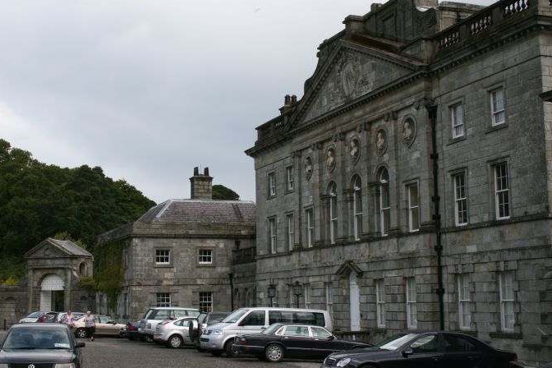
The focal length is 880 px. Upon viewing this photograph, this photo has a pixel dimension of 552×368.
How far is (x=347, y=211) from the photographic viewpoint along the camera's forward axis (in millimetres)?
39521

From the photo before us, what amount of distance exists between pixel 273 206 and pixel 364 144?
450 inches

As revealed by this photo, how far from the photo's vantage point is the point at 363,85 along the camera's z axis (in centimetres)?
3811

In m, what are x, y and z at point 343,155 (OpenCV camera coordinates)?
(3.09, -1.29, 40.10)

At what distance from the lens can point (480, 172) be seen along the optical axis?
99.7 feet

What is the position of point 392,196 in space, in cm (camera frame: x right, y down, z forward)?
(473, 52, 3575)

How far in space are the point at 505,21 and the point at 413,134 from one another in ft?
22.2

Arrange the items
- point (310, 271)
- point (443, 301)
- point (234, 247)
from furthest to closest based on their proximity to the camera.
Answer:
1. point (234, 247)
2. point (310, 271)
3. point (443, 301)

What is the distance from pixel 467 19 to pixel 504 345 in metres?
11.5

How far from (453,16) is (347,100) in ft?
20.7

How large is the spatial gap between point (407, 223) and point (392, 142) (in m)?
3.40

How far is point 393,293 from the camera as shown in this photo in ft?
115

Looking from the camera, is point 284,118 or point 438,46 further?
point 284,118

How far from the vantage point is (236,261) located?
5657 centimetres

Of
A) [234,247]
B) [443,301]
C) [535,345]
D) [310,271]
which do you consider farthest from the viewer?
[234,247]

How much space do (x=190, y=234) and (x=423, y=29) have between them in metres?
26.0

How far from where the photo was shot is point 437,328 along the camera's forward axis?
105 ft

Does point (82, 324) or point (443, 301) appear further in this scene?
point (82, 324)

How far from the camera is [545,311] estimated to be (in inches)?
1058

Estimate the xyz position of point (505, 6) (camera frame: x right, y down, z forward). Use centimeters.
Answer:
(769, -593, 2945)

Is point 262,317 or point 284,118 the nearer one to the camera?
point 262,317

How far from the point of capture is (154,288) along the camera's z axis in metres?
55.6

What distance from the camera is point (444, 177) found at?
32547mm
